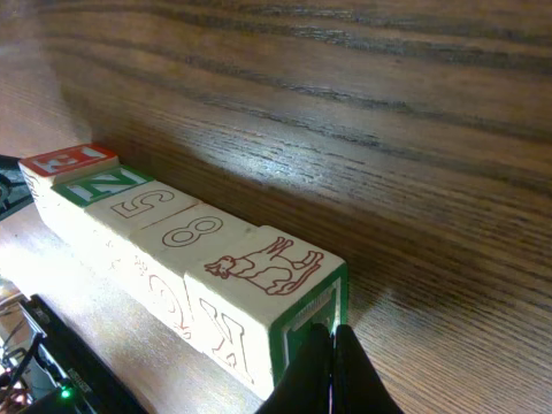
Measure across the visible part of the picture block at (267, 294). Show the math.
Physical size ≈ 4.2 cm
Opposite edges: (206, 353), (317, 247)
Size in pixels = √((317 - 206)² + (353 - 247)²) = 153 px
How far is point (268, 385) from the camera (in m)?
0.088
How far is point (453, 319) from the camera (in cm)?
8.4
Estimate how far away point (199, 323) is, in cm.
10.1
